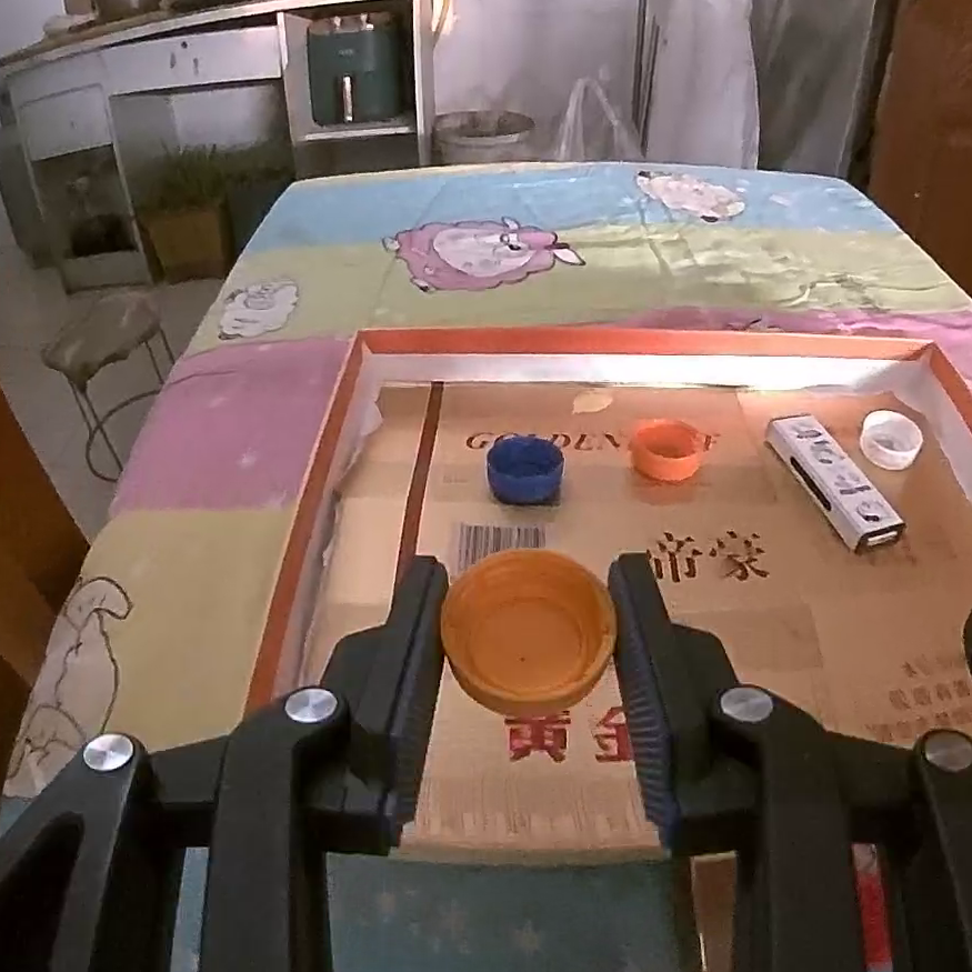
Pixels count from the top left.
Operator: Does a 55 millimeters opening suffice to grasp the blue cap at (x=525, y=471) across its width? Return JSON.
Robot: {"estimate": true}
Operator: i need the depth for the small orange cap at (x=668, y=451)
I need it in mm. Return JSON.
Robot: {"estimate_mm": 292}
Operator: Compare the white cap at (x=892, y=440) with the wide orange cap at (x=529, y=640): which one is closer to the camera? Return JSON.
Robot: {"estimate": "wide orange cap"}
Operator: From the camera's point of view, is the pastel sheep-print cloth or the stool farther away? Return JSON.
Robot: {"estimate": "stool"}
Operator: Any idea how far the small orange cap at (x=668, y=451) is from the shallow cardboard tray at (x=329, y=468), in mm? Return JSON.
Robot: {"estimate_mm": 143}
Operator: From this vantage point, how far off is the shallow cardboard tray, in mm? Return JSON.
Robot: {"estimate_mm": 265}
